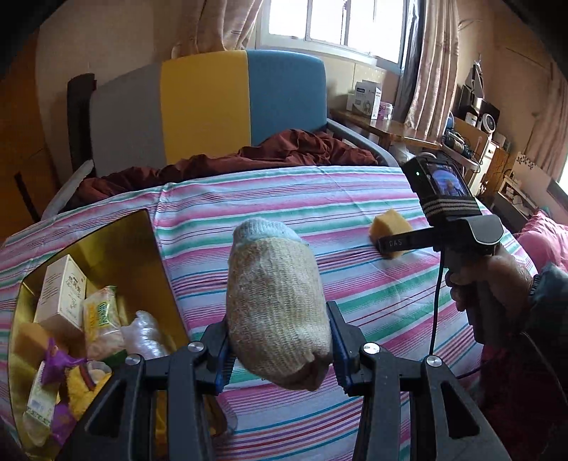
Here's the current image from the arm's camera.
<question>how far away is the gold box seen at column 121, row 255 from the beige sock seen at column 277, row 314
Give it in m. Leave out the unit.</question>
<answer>0.297</answer>
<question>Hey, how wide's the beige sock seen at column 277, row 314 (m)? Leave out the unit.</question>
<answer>0.044</answer>
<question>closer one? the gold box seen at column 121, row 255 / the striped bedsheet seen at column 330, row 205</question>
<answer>gold box</answer>
